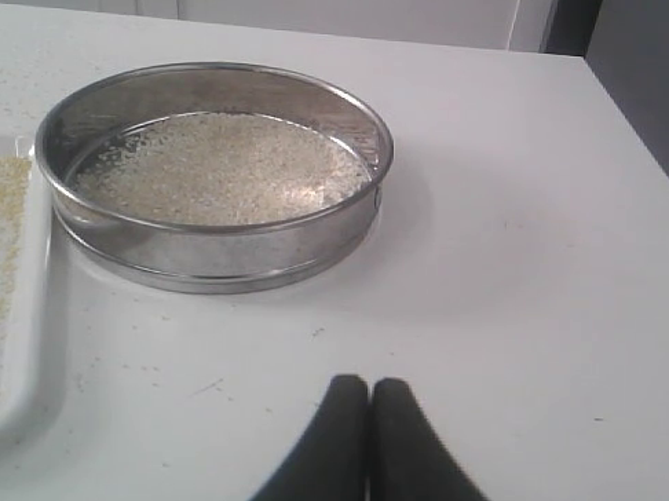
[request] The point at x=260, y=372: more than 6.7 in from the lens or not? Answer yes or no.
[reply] yes
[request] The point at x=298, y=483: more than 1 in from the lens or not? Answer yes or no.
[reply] yes
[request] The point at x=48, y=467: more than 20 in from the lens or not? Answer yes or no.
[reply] no
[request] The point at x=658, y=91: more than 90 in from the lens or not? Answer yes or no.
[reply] no
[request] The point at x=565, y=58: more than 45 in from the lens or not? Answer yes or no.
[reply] no
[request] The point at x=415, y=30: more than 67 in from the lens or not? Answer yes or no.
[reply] no
